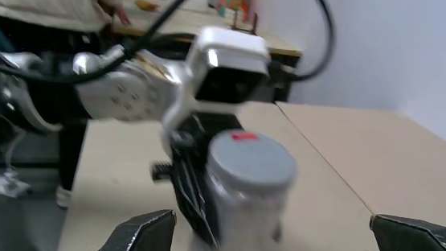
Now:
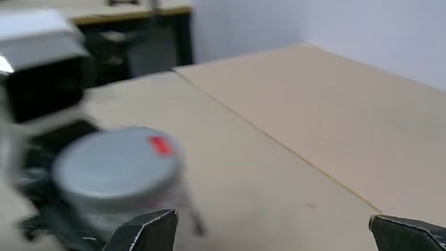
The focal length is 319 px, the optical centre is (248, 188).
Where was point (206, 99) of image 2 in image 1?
[299, 134]
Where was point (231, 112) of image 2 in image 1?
[318, 151]
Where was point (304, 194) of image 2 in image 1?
[373, 239]
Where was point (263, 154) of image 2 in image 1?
[341, 194]
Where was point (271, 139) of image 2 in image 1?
[350, 184]
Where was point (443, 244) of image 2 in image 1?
on the gripper
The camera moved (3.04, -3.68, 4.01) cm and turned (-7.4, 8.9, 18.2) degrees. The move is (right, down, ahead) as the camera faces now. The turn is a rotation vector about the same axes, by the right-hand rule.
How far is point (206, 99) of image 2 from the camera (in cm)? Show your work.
Same point in image 1: (299, 134)
Lens distortion: small
With the camera's turn undone = (299, 134) rotated by (7.4, -8.9, -18.2) degrees = (224, 86)
Parallax in x = 224 − 206 = 18 px
Pixels from centre = 224 − 248 = -24 px
Depth = (focal length × move right − pixels from centre × move ahead) ÷ parallax = (319 × 3.04 − (-24) × 4.01) ÷ 18 = (969.76 − (-96.24)) ÷ 18 = 1066 ÷ 18 = 59.2 cm
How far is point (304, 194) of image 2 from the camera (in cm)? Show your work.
Same point in image 1: (373, 239)
Lens distortion: small
With the camera's turn undone = (373, 239) rotated by (7.4, -8.9, -18.2) degrees = (322, 165)
Parallax in y = 165 − 194 = -29 px
Pixels from centre = 165 − 188 = -23 px
Depth = (focal length × move down − pixels from centre × move ahead) ÷ parallax = (319 × (-3.68) − (-23) × 4.01) ÷ (-29) = (-1173.92 − (-92.23)) ÷ (-29) = -1081.69 ÷ (-29) = 37.3 cm
